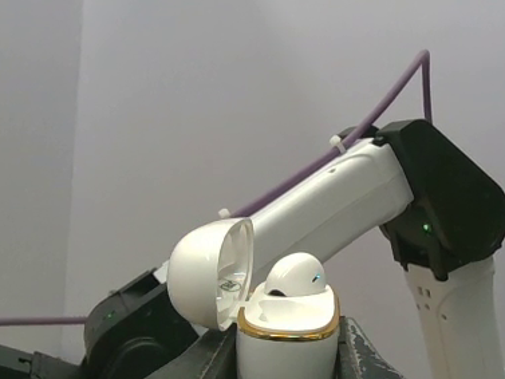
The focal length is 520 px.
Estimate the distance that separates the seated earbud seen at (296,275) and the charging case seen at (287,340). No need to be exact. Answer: 1 inch
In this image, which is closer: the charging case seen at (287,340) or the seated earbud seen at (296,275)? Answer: the charging case
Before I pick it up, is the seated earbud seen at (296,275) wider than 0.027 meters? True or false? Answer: false
